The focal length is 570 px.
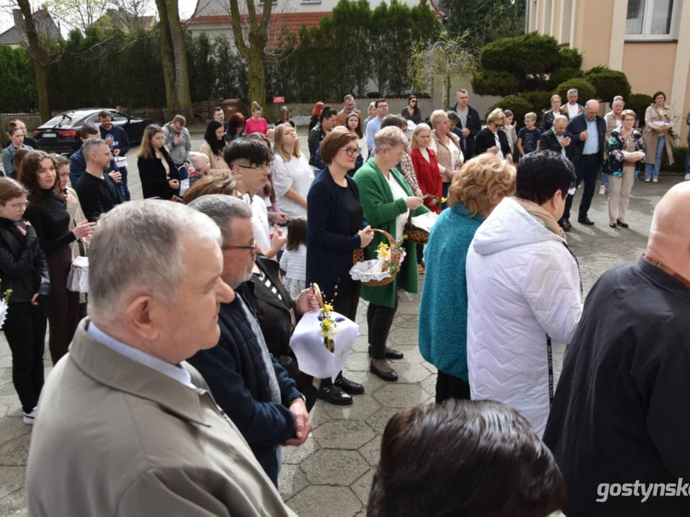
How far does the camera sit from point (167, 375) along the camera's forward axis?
135cm

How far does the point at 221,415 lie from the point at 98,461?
0.41 m

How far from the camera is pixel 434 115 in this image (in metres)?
7.66

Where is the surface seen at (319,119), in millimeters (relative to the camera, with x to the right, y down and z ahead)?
(-478, -2662, 10859)

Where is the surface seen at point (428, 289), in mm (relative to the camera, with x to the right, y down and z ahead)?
(509, 188, 3461)

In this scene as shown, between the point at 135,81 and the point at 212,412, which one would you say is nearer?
the point at 212,412

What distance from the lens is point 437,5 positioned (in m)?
45.3

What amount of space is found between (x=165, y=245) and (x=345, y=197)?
2891 millimetres

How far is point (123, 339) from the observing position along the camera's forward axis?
1348 millimetres

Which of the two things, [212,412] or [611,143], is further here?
[611,143]

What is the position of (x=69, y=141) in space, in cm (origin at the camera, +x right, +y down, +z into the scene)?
(-866, -369, 1805)

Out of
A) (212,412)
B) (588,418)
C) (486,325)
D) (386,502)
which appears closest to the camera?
(386,502)

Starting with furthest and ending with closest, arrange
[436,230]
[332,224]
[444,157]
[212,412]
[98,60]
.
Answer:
[98,60] > [444,157] > [332,224] > [436,230] > [212,412]

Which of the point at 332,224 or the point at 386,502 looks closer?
the point at 386,502

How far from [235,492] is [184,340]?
375 mm

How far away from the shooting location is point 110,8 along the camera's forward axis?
32529 millimetres

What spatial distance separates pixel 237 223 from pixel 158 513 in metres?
1.27

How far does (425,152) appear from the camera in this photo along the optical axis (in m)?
6.80

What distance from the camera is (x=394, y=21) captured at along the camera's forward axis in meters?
28.3

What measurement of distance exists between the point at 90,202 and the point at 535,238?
4468mm

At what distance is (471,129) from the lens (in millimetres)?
11699

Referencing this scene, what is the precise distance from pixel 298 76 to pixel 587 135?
2295 centimetres

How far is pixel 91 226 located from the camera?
449 cm
